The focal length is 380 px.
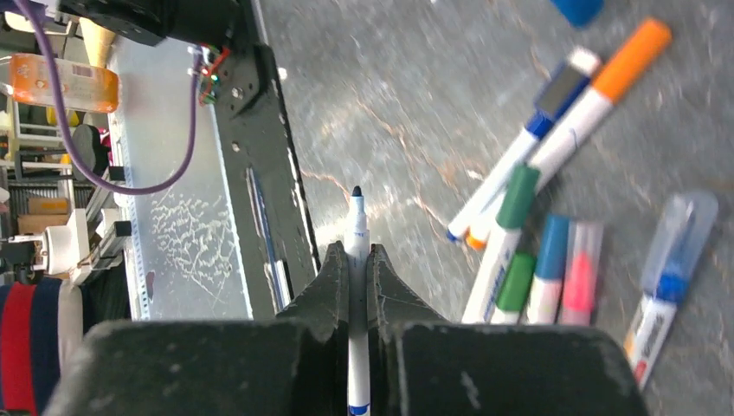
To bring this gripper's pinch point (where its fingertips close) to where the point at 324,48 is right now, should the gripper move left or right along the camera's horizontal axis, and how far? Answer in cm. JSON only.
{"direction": "left", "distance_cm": 3.1}

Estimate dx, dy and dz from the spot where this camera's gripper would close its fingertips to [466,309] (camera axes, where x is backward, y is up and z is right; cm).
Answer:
(-5.5, -3.8, 5.7)

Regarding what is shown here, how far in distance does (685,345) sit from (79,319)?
1099 millimetres

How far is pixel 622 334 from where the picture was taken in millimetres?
162

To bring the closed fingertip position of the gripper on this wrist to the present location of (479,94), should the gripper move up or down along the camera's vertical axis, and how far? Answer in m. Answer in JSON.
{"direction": "up", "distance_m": 0.080}

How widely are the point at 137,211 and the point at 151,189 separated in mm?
313

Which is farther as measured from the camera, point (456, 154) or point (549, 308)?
point (456, 154)

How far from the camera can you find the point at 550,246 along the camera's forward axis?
6.77 inches

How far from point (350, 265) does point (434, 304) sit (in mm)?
128

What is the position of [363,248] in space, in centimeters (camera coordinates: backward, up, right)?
(-14.1, -1.5, 0.0)

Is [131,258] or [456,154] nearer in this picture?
[456,154]

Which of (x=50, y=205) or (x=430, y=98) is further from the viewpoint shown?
(x=50, y=205)

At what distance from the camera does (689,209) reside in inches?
5.45

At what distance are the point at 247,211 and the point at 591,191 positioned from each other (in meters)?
0.31

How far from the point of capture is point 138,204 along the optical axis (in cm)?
64.4

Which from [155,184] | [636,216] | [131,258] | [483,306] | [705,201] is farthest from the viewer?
[131,258]

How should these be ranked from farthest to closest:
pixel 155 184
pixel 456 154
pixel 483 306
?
pixel 155 184 > pixel 456 154 > pixel 483 306

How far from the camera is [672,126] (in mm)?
148

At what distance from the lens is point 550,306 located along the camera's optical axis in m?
0.18

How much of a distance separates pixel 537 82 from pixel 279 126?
0.23 meters

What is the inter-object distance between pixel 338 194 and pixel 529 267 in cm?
15.1

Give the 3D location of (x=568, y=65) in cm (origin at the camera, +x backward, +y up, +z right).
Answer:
(-16.4, 6.3, 8.9)

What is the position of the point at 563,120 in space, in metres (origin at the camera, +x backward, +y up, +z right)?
(-0.168, 0.040, 0.090)

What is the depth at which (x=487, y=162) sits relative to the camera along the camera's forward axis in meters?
0.20

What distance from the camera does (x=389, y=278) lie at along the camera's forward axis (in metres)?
0.10

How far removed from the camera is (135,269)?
66.7 cm

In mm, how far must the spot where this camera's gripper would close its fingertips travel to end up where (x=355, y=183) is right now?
131
